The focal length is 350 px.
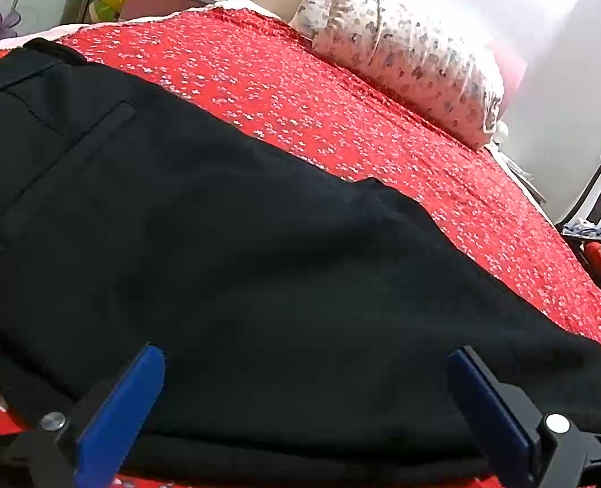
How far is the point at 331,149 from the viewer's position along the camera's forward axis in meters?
0.392

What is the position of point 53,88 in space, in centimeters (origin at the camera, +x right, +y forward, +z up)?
(-13.3, 13.7, 8.5)

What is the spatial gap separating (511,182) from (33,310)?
56.18 inches

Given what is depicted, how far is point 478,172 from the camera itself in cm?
83.7

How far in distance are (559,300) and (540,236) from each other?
34.5 cm

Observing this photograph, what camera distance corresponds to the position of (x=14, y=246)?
0.276 feet

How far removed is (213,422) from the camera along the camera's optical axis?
0.089m

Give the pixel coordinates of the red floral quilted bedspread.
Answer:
(365, 113)

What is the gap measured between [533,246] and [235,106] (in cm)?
62.3

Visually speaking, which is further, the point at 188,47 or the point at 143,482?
the point at 188,47

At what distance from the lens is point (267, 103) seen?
0.407 metres

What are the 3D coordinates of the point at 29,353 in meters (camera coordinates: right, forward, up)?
(-0.077, 0.072, -0.030)

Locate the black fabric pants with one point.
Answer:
(207, 248)

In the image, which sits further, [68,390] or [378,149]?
[378,149]

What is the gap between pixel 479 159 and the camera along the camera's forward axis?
3.390 feet

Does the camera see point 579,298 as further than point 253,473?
Yes

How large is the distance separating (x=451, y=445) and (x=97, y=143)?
0.666 ft

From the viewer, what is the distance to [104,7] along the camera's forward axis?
47.19 inches

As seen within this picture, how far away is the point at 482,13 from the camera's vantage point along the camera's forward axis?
1.365 m
